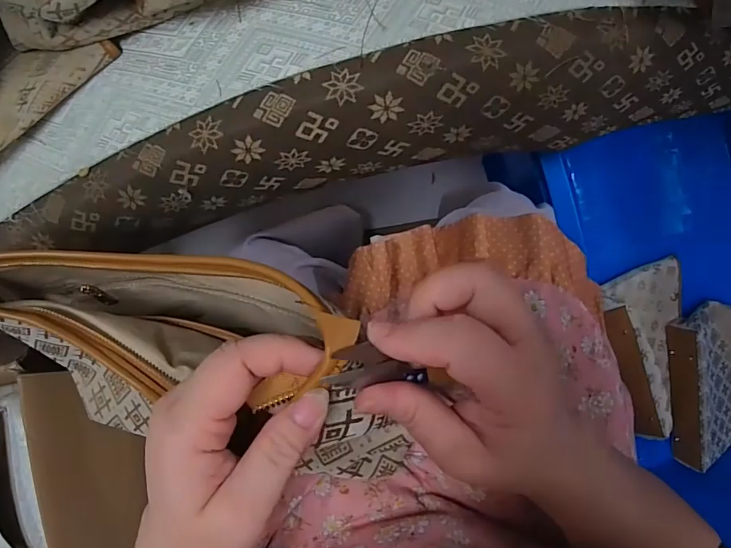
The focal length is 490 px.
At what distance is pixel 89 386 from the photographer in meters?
0.39

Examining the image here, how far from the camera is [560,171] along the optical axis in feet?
1.46

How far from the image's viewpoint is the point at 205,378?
17.5 centimetres

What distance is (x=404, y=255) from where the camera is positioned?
463 mm

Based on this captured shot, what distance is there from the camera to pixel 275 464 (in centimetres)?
17.5

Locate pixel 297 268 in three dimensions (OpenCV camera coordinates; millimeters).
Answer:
(-61, -5, 441)

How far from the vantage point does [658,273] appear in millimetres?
796

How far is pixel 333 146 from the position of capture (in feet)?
1.07

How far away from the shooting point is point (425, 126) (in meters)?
0.32

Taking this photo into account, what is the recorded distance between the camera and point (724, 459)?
748 millimetres

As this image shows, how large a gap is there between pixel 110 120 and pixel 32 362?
384 mm

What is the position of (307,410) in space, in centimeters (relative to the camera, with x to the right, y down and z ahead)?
(-2.3, 5.4, 18.8)

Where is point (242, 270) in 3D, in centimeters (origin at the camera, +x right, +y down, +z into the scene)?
(-5.6, -0.2, 22.0)

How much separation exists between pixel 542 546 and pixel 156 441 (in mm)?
287

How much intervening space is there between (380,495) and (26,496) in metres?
0.53
